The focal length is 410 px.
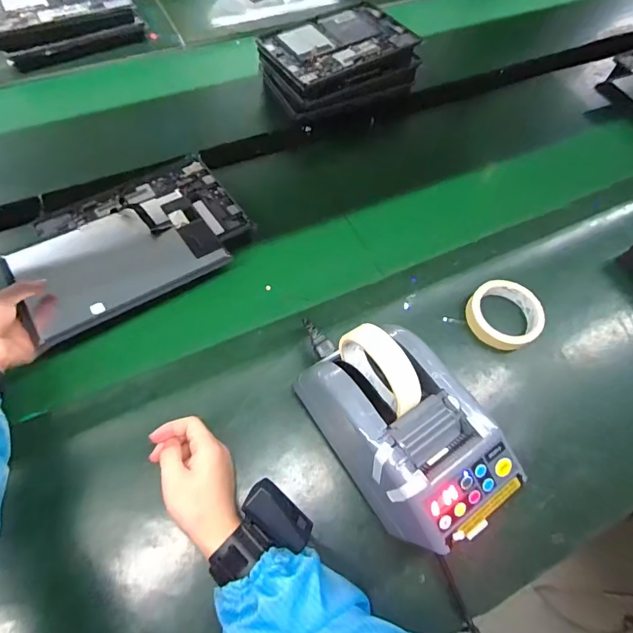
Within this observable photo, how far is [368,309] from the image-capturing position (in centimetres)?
58.2

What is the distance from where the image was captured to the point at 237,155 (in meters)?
0.694

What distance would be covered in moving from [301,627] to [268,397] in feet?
0.772

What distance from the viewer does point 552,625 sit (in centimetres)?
102.1

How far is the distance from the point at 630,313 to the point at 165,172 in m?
0.717

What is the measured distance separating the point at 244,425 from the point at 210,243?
0.812 ft

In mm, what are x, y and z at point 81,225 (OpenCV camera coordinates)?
(-323, -125, 569)

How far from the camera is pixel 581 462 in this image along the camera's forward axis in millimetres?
483

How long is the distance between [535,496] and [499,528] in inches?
2.27

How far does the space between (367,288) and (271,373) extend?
181mm

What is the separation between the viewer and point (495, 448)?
363 millimetres

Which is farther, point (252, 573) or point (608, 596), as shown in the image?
point (608, 596)

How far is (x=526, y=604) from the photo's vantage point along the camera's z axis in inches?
41.77

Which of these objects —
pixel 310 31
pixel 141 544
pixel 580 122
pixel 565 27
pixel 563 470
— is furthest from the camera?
pixel 565 27

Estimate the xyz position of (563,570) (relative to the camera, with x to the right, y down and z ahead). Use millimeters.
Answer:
(611, 630, 1026)

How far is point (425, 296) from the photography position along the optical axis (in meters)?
0.584

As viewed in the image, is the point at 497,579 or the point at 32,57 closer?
the point at 497,579

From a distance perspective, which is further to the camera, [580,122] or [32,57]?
[580,122]

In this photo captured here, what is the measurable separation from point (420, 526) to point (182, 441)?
24.8 centimetres

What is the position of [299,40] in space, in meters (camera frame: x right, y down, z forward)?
(-0.030, -0.485, 0.727)

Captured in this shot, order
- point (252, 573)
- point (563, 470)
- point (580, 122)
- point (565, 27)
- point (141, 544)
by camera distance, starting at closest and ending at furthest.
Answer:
point (252, 573), point (141, 544), point (563, 470), point (580, 122), point (565, 27)

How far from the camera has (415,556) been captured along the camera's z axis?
440mm

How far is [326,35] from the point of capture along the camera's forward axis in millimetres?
755
